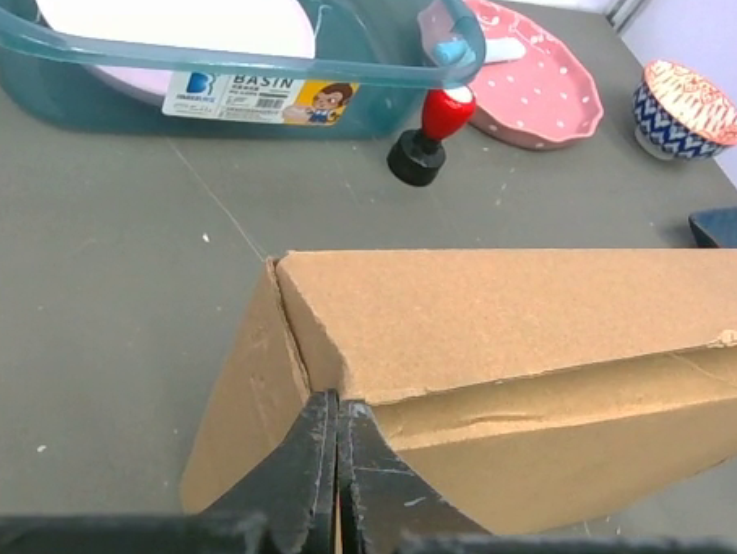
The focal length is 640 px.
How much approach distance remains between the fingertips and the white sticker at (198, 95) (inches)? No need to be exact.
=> 11 inches
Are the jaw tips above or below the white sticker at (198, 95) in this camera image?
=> below
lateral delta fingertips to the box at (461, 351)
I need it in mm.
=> 30 millimeters right
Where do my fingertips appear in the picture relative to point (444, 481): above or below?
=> above
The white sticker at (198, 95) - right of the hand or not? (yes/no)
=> no
